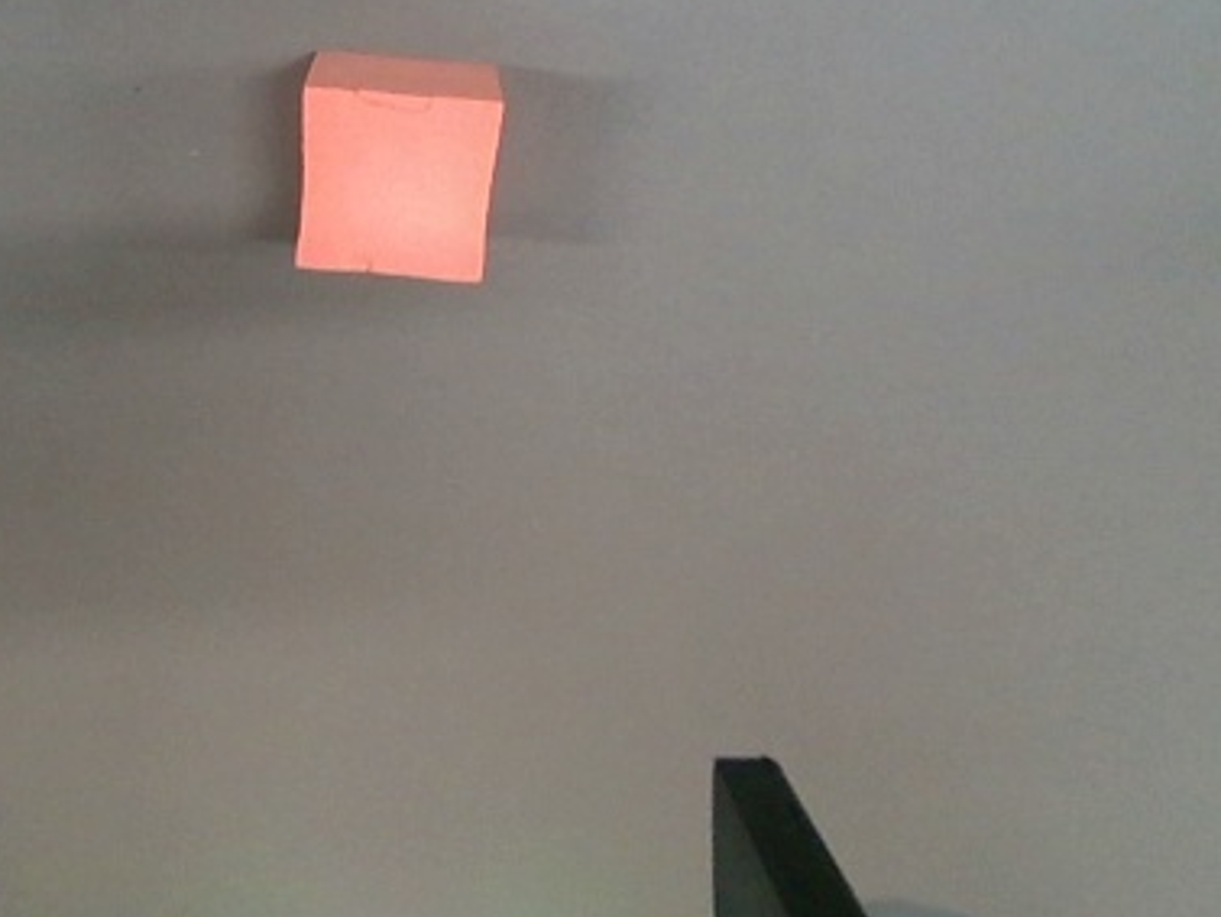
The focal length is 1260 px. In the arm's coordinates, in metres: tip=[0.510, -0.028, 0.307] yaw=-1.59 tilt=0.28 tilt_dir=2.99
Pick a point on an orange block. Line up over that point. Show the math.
Orange block: pixel (403, 127)
Spot straight below the gripper: (416, 206)
Gap right in the image ≈ -0.004 m
Gap up in the image ≈ 0.025 m
Image right, in the arm's axes = (cos(yaw), sin(yaw)) = (cos(-1.59), sin(-1.59)) = (-0.019, -1.000)
Image up, in the arm's axes = (-sin(yaw), cos(yaw)) = (1.000, -0.019)
Move = gap right * image right + gap up * image up = -0.004 * (-0.019, -1.000) + 0.025 * (1.000, -0.019) = (0.025, 0.004) m
Target = tip + move = (0.510, -0.028) + (0.025, 0.004) = (0.535, -0.024) m
Length of the move = sqrt(0.025^2 + 0.004^2) = 0.025 m
Lined up before moving (within 0.02 m)? 0.025 >= 0.02, so no
